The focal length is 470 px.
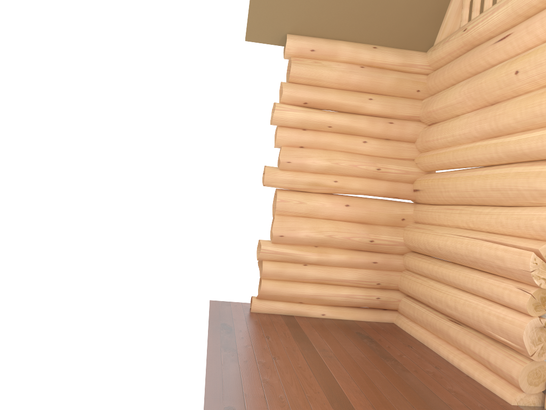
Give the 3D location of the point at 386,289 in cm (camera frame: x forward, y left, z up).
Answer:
(773, -185, -137)

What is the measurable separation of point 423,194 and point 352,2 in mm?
3100

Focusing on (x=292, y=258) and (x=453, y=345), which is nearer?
(x=453, y=345)

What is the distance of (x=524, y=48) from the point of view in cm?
526

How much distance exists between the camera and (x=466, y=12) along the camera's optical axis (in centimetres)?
686

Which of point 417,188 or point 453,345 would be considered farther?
point 417,188

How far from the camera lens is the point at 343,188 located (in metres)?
7.56

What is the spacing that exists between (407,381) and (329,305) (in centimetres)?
270

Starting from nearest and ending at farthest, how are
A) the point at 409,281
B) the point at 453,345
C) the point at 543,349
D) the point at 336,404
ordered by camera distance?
the point at 336,404 < the point at 543,349 < the point at 453,345 < the point at 409,281

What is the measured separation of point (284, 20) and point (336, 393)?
212 inches

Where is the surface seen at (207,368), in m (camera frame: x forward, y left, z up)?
(4.80, 0.66, -1.66)

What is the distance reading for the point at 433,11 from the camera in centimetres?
723

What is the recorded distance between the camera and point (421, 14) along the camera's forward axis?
7.25 meters

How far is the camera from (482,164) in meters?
5.89

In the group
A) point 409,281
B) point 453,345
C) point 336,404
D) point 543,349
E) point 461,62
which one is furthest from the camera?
point 409,281

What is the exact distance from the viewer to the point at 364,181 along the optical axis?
299 inches

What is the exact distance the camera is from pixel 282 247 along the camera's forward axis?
7417 mm

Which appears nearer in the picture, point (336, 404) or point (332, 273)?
point (336, 404)

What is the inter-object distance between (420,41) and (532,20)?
8.52 feet

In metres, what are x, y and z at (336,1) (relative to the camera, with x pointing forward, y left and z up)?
(7.09, -0.95, 3.04)

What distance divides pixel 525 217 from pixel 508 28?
2.39 meters

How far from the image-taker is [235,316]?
7027 millimetres

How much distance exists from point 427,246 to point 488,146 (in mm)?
1710
